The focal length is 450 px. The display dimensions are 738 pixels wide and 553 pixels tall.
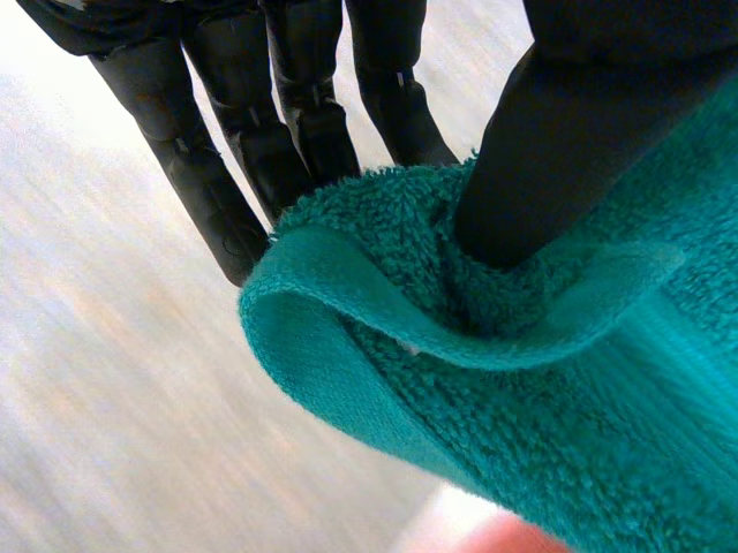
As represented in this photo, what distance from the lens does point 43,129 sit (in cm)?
50.4

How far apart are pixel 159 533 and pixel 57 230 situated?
13.49 inches

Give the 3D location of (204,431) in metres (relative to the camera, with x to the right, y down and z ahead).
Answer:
(-0.180, 0.165, 0.491)

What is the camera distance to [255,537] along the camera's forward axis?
485 millimetres

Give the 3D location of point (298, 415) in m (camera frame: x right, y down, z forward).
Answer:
(-0.082, 0.153, 0.513)

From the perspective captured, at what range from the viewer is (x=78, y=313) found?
483 millimetres

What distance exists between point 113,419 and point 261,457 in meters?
0.16

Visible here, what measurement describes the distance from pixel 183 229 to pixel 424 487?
411 millimetres

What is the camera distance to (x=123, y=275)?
49.8cm

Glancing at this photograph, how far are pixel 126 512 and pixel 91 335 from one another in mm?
187

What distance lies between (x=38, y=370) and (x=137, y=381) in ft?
0.32

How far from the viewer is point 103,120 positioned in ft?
1.70

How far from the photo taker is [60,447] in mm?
461

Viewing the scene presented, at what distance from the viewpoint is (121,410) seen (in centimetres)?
47.7

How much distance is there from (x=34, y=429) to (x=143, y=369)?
0.383ft

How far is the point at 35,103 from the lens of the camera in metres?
0.51

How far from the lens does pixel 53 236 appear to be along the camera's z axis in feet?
1.60

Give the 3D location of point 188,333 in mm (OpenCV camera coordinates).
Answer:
(-202, 59, 503)
